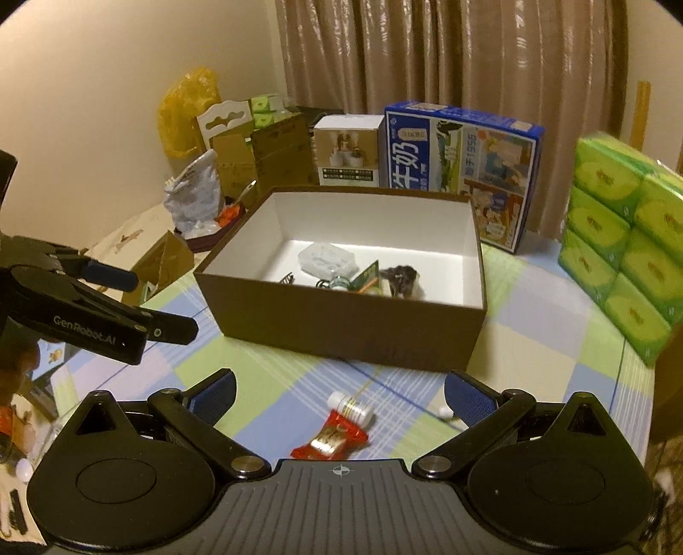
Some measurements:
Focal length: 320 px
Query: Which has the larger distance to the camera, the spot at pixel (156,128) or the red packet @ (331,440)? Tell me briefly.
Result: Probably the spot at pixel (156,128).
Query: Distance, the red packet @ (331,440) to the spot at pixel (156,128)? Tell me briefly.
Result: About 174.3 centimetres apart.
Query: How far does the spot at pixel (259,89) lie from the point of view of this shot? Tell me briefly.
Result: Roughly 164.0 centimetres.
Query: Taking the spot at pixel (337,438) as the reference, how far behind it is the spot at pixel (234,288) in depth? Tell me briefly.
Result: by 6.1 centimetres
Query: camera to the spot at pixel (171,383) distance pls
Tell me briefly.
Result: It's roughly 38.1 centimetres from the lens.
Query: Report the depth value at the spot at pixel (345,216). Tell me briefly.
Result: Maybe 53.3 centimetres.
